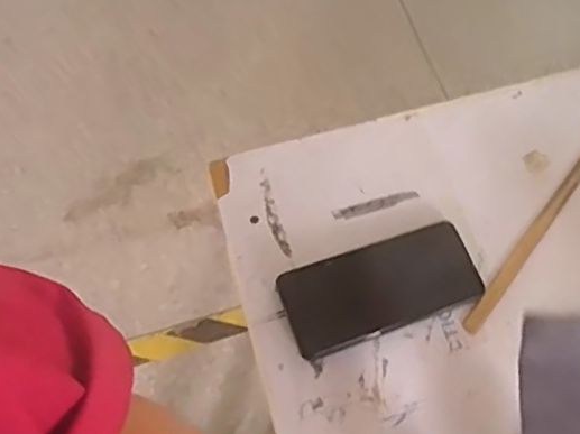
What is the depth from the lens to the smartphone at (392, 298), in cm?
56.4
